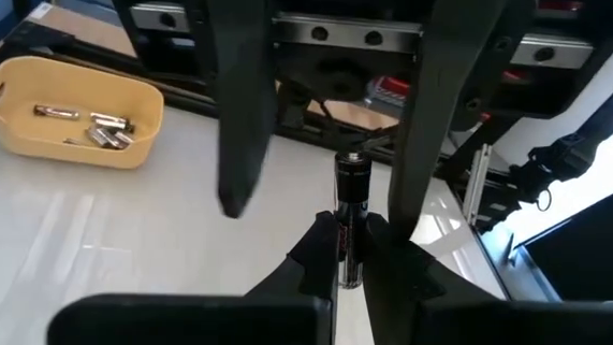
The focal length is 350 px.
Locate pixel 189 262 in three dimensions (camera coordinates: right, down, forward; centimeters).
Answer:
(-12.2, 9.4, 36.3)

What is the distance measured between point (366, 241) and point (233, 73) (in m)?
0.06

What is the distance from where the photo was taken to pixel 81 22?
1.837 feet

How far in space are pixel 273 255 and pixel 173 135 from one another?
0.21 m

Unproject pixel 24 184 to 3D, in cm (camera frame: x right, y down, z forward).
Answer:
(-28.2, 1.2, 34.3)

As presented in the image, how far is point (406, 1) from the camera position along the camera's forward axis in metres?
0.11

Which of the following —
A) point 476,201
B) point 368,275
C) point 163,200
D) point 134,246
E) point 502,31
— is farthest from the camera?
point 476,201

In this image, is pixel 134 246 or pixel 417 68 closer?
pixel 417 68

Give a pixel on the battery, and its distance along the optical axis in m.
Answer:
(349,220), 0.097 m

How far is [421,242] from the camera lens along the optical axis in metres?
0.55

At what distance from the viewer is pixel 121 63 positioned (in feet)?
1.67

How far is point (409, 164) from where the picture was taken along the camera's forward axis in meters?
0.09

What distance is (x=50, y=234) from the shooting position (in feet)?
1.06

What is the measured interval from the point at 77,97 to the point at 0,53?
118 millimetres

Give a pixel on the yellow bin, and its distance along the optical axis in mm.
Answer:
[73, 111], 419 mm

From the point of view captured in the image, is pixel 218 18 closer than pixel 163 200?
Yes

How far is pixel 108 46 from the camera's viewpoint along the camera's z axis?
0.55m

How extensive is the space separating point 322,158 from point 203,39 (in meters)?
0.47

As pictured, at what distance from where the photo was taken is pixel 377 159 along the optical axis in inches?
25.63
